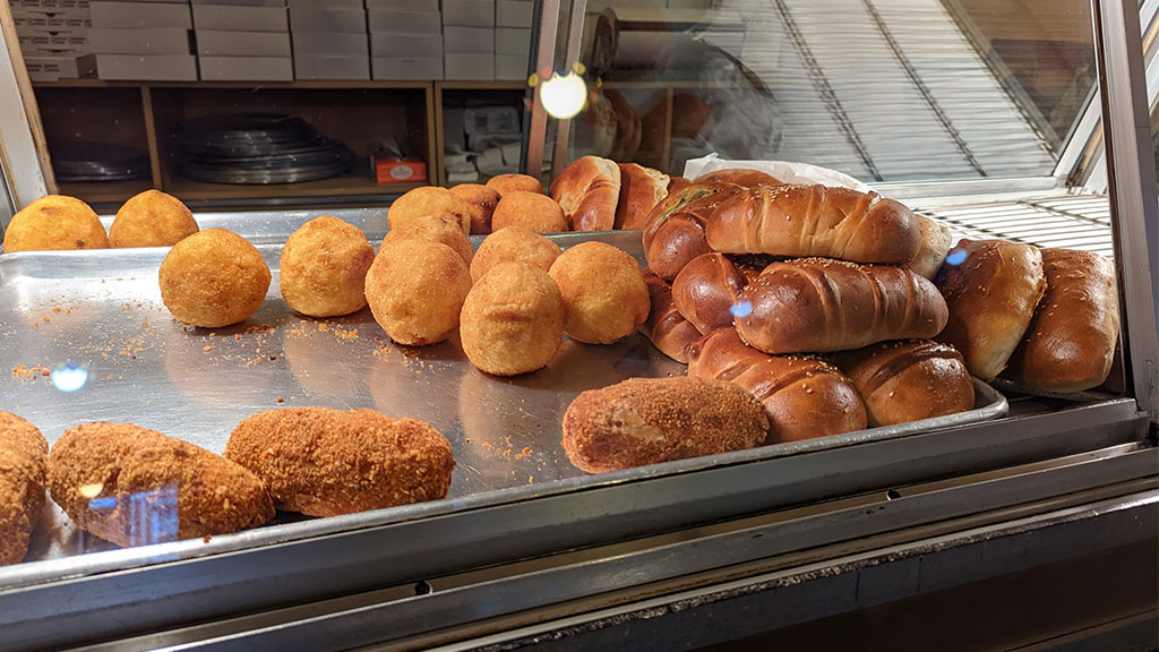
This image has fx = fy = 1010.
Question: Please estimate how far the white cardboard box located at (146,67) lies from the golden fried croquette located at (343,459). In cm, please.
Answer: 119 cm.

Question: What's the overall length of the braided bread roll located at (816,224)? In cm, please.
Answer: 15 cm.

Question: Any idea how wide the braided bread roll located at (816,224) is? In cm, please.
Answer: 5 cm.

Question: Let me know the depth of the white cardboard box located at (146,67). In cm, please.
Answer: 153 cm.

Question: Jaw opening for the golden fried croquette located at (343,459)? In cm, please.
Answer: 6 cm.

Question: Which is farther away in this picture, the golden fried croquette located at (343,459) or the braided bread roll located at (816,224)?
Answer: The braided bread roll.

